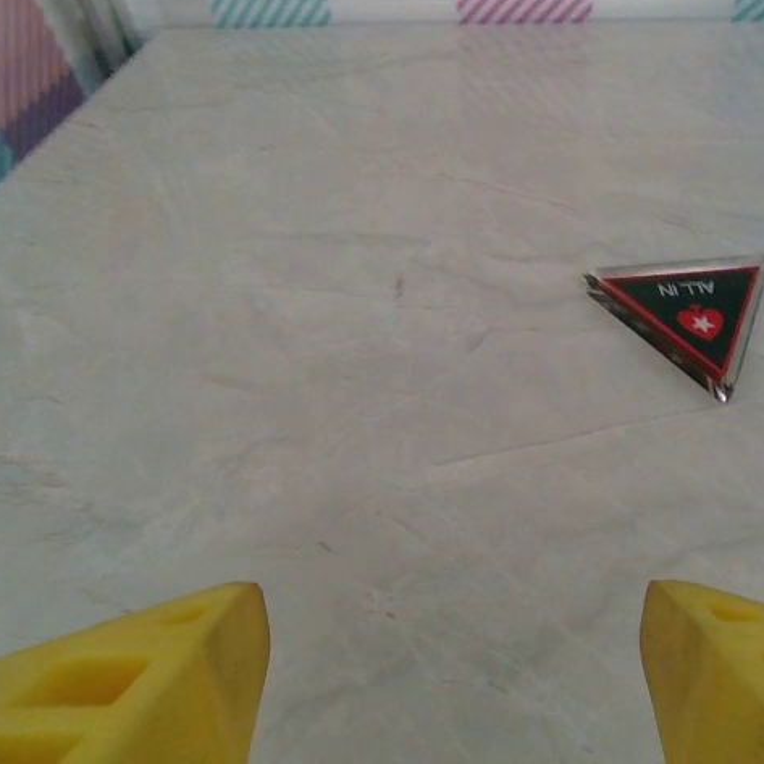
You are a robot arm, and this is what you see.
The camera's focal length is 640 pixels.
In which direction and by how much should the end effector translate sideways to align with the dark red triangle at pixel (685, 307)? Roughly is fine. 3 in right or so.
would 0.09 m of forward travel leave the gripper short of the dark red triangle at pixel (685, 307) Yes
